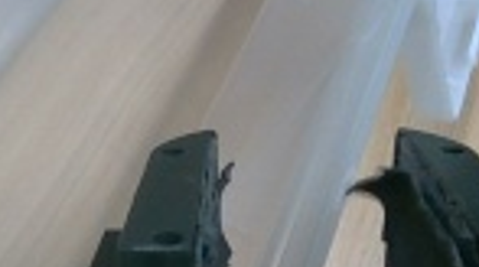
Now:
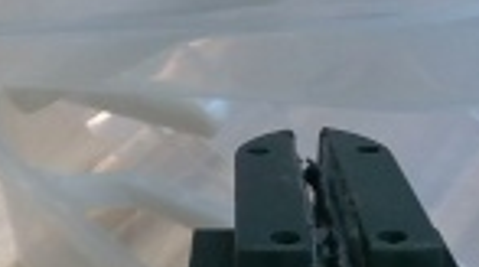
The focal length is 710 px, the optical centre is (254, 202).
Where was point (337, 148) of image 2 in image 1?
on the gripper
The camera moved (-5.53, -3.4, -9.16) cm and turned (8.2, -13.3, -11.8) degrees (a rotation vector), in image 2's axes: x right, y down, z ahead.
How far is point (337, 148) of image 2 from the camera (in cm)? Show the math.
Same point in image 1: it moves with the camera, so can't triangulate
Depth ≈ 11.9 cm
